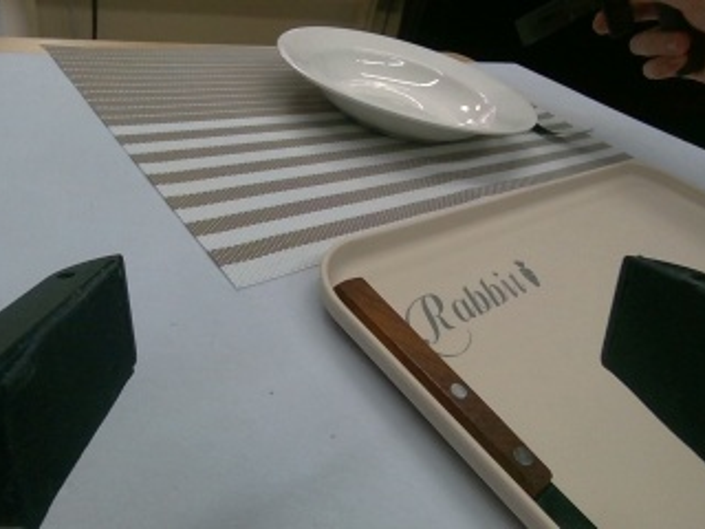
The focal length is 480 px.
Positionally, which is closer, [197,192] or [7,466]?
[7,466]

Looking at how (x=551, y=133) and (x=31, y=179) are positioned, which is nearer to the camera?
(x=31, y=179)

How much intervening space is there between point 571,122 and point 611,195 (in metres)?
0.19

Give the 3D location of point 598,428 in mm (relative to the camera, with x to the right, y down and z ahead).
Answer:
(93, 63, 189)

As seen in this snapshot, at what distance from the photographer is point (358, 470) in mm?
148

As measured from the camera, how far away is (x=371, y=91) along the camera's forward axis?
0.42m

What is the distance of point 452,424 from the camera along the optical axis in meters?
0.15

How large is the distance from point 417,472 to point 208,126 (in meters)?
0.24

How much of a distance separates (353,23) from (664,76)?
169.6cm

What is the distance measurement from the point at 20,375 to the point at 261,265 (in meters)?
0.16

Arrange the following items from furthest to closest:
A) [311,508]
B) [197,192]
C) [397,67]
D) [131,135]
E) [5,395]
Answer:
1. [397,67]
2. [131,135]
3. [197,192]
4. [311,508]
5. [5,395]

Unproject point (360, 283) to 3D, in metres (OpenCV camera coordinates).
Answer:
(0.003, 0.008, 0.197)

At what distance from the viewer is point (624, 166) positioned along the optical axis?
16.55 inches

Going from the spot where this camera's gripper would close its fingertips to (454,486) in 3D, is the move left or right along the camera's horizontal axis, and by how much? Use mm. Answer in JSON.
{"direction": "right", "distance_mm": 31}

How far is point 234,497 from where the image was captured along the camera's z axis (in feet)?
0.43

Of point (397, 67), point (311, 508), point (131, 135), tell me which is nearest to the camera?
point (311, 508)

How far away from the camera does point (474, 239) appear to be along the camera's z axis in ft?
0.90

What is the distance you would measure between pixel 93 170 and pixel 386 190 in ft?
0.54

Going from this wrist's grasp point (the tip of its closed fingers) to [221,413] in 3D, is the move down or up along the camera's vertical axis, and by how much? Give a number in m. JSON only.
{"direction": "down", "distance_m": 0.040}

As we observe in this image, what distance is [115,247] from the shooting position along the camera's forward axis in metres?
0.20

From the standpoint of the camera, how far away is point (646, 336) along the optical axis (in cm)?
9.6

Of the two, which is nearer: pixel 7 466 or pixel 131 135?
pixel 7 466

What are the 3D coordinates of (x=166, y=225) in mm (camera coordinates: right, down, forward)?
(-86, -18, 215)

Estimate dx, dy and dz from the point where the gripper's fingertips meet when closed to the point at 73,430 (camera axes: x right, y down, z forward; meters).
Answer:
(-0.042, 0.017, -0.047)

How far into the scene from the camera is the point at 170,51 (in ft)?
1.31

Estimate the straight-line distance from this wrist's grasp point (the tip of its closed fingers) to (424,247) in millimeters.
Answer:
144

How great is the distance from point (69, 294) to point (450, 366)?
5.96 inches
